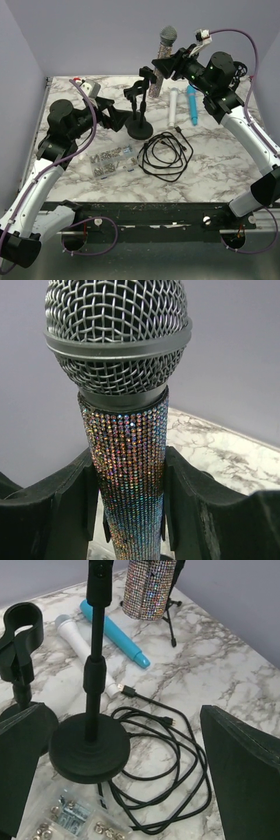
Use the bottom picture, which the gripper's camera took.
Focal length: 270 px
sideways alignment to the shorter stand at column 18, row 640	left 12.7 centimetres
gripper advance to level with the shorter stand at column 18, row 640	14.5 centimetres
